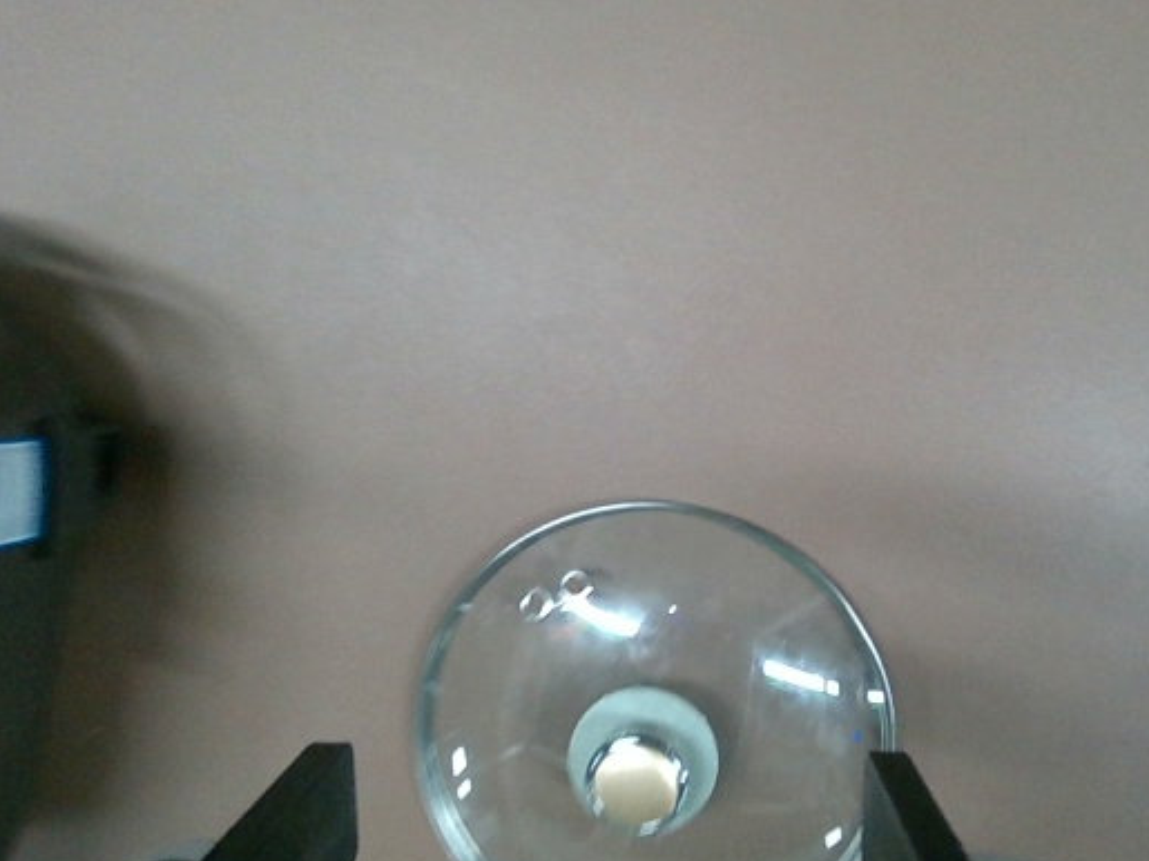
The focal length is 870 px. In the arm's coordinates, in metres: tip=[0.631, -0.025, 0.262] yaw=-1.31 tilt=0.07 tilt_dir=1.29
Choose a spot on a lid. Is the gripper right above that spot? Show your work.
Lid: at (793, 683)
Going straight down, the gripper lands at: (679, 570)
Offset right in the image ≈ 0.054 m
Offset up in the image ≈ -0.057 m
Image right, in the arm's axes = (cos(yaw), sin(yaw)) = (cos(-1.31), sin(-1.31)) = (0.258, -0.966)
Image up, in the arm's axes = (-sin(yaw), cos(yaw)) = (0.966, 0.258)
Move = offset right * image right + offset up * image up = 0.054 * (0.258, -0.966) + (-0.057) * (0.966, 0.258) = (-0.041, -0.067) m
New position = tip + move = (0.631, -0.025) + (-0.041, -0.067) = (0.590, -0.092) m
Length of the move = sqrt((-0.041)^2 + (-0.067)^2) = 0.079 m
Lined up (within 0.02 m)? 0.079 >= 0.02, so no
